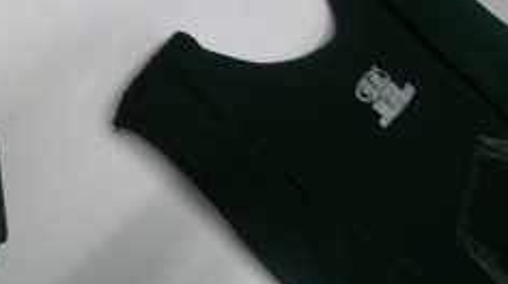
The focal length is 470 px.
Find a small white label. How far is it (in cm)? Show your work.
Location: (377, 91)
Opposite edges: (362, 76), (401, 110)
Span in the image = √((401 − 362)² + (110 − 76)²) = 52 px
Physical span ≈ 2.4 cm
Depth = focal length × physical span ÷ span in the image = 470 × 2.4 ÷ 52 = 21.7 cm
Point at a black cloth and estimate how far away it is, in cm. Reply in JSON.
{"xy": [332, 188], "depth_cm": 19.5}
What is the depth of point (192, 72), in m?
0.209
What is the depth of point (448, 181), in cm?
20.8
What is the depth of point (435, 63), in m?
0.241
